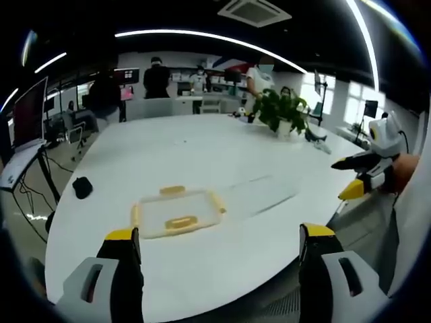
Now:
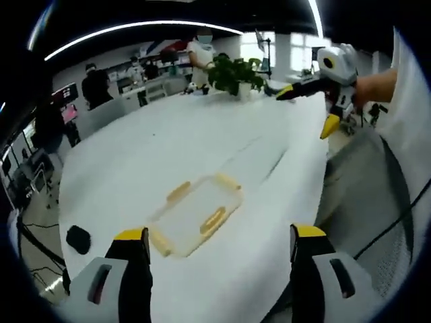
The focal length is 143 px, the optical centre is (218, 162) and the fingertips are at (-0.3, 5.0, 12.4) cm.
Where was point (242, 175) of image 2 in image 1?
[234, 203]
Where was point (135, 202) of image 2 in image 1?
[138, 184]
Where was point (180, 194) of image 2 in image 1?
[173, 193]
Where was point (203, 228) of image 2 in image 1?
[168, 224]
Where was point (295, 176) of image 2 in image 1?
[285, 223]
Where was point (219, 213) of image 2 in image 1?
[188, 220]
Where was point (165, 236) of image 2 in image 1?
[142, 217]
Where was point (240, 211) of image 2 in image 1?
[212, 230]
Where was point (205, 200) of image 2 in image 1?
[188, 207]
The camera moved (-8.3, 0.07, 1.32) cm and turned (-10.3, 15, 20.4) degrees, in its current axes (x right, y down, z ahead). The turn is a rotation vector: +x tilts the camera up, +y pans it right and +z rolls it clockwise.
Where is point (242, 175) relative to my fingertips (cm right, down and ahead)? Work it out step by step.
Match in image 1: (234, 203)
Lens distortion: small
Without the rotation = (234, 203) rotated by (10.3, -15, -20.4) degrees = (206, 175)
Parallax in x = 206 − 242 = -36 px
Pixels from centre = 206 − 218 = -12 px
Depth = (focal length × move right − pixels from centre × move ahead) / parallax = (143 × (-8.3) − (-12) × 1.32) / (-36) = (-1186.9 − (-15.84)) / (-36) = -1171.06 / (-36) = 32.5 cm
Right of the camera ≈ 5.3 cm
Down from the camera ≈ 3.2 cm
Offset = (right, down, depth) − fingertips = (5.3, 3.2, 32.5) − (-0.3, 5.0, 12.4) = (5.6, -1.8, 20.1) cm
Would closing now pinch that exact spot? no
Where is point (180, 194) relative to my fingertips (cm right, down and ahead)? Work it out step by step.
Match in image 1: (173, 193)
Lens distortion: small
Without the rotation = (173, 193) rotated by (10.3, -15, -20.4) degrees = (141, 191)
Parallax in x = 141 − 180 = -39 px
Pixels from centre = 141 − 218 = -77 px
Depth = (focal length × move right − pixels from centre × move ahead) / parallax = (143 × (-8.3) − (-77) × 1.32) / (-39) = (-1186.9 − (-101.64)) / (-39) = -1085.26 / (-39) = 27.8 cm
Right of the camera ≈ -7.7 cm
Down from the camera ≈ 6.5 cm
Offset = (right, down, depth) − fingertips = (-7.7, 6.5, 27.8) − (-0.3, 5.0, 12.4) = (-7.4, 1.5, 15.4) cm
Would closing now pinch that exact spot? no
